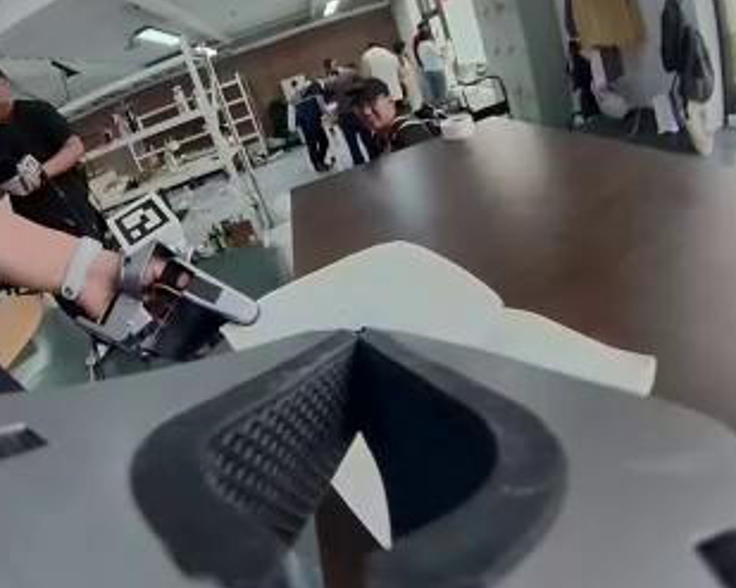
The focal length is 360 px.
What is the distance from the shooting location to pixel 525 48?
270.4 cm

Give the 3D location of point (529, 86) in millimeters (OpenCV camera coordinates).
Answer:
(1666, -1935, 2968)

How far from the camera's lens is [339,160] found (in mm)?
4647

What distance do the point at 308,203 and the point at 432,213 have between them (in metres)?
0.41

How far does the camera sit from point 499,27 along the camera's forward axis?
113.12 inches

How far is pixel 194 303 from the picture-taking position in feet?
1.15

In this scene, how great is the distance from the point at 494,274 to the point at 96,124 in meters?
6.11

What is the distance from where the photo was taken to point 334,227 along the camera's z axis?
0.82m

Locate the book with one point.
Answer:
(425, 286)

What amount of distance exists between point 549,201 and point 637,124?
254.0 centimetres

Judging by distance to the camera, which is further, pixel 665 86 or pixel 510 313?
pixel 665 86

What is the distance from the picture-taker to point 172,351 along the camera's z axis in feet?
1.22

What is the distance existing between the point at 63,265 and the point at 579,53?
11.390 feet

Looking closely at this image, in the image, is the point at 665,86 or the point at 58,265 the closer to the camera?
the point at 58,265

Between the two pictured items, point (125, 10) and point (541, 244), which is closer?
point (541, 244)

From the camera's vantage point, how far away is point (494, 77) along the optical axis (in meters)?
3.44

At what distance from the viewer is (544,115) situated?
3067 millimetres

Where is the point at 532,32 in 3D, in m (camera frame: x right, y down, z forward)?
(1.640, -2.345, 2.602)
